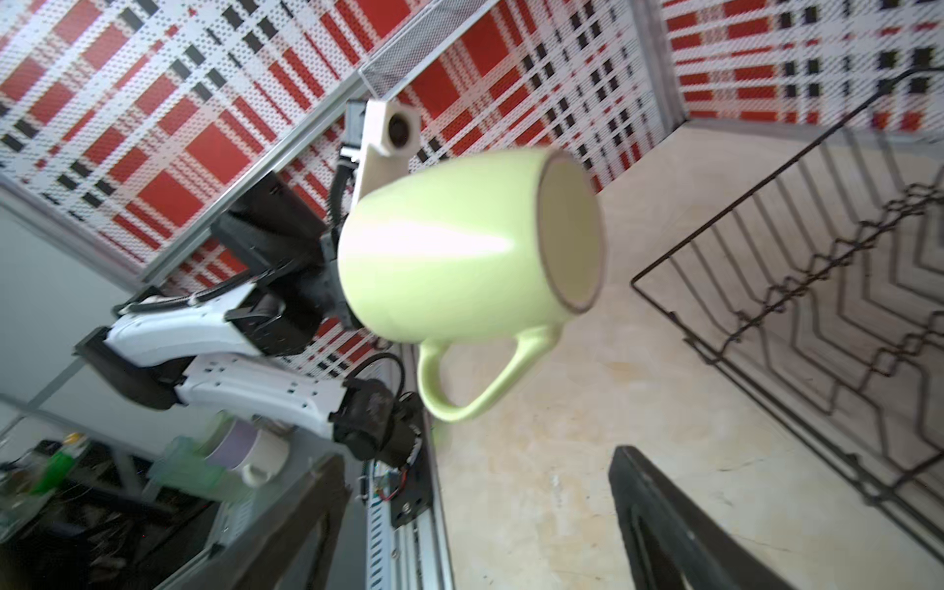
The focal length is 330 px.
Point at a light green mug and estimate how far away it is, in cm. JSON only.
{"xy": [470, 249], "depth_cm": 12.1}
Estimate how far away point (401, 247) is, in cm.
13.5
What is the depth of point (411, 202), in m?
0.14
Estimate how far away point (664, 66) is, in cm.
66.5
